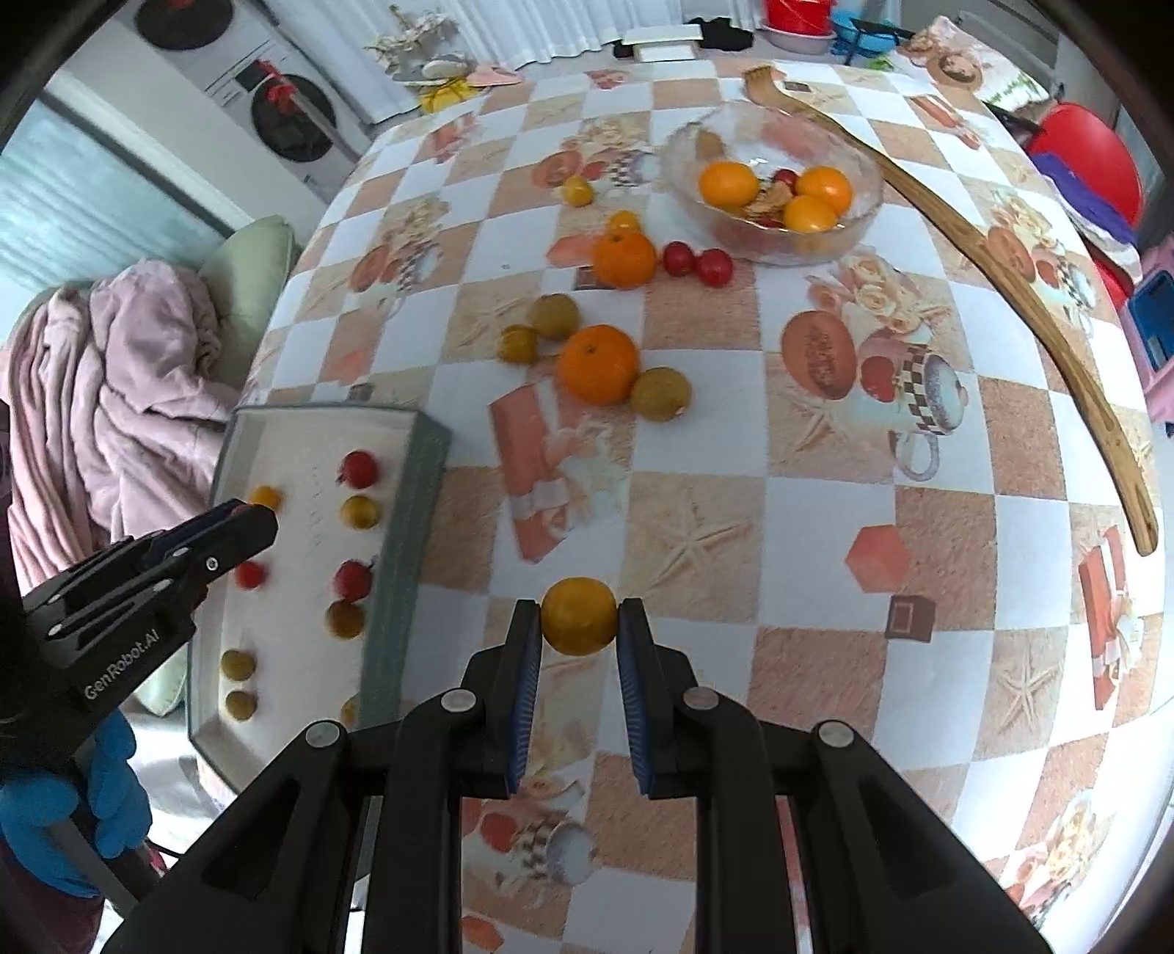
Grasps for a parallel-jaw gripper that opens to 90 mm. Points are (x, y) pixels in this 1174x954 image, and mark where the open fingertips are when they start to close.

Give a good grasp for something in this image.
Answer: [[227, 686], [270, 728]]

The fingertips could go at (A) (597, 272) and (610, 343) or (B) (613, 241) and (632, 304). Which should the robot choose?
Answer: B

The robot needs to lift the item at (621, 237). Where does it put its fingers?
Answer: [[633, 226], [635, 319]]

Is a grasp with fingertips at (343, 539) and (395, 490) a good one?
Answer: Yes

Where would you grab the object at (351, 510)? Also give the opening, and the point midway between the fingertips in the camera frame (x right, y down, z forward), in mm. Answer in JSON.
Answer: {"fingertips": [[346, 536], [390, 490]], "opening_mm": 42, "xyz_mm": [-121, 8, 243]}

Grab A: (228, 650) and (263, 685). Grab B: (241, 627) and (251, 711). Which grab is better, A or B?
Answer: A

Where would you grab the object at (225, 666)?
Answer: [[233, 645], [258, 684]]

